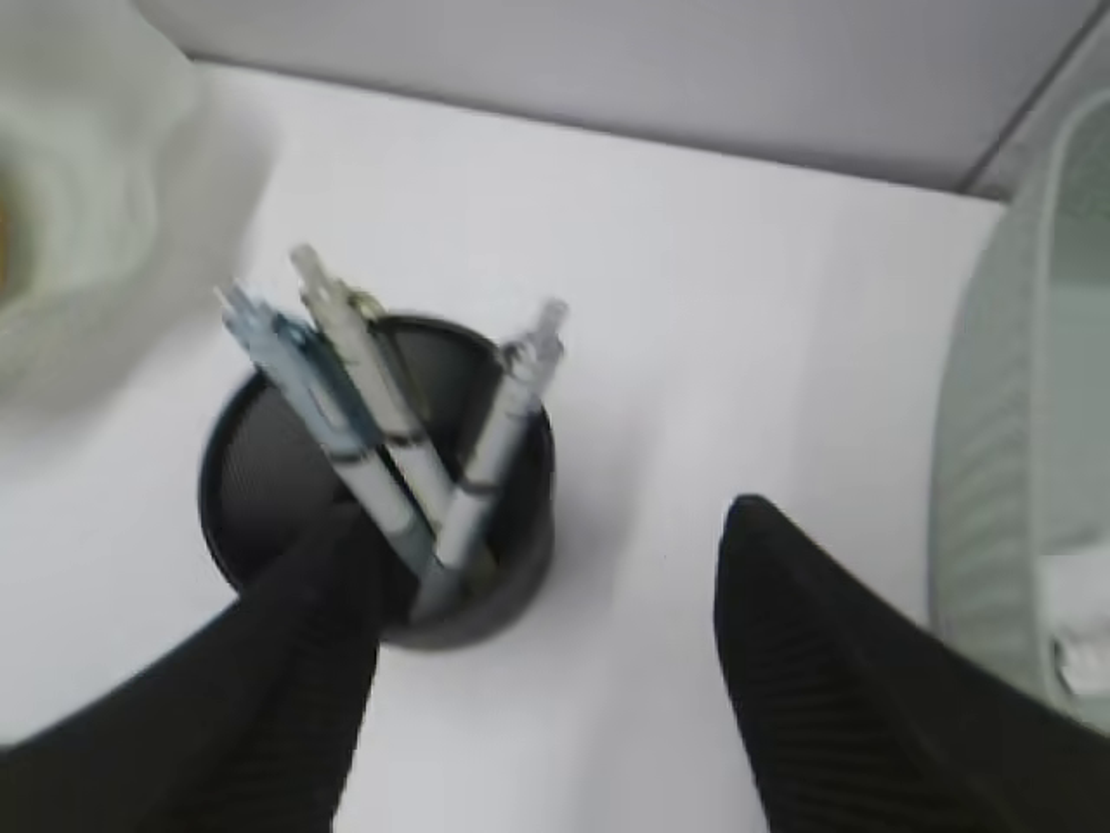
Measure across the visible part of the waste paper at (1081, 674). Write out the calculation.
Real span ≈ 2.0 cm
Edges: (1081, 634), (1081, 698)
Span in the image = 698 − 634 = 64 px
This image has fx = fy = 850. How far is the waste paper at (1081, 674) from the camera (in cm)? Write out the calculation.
Depth = focal length × real span / span in the image = 850 × 2.0 / 64 = 26.6 cm
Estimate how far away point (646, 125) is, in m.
0.348
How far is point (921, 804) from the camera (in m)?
0.061
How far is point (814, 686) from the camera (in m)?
0.084
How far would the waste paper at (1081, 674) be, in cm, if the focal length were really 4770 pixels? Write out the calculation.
Depth = focal length × real span / span in the image = 4770 × 2.0 / 64 = 149.1 cm
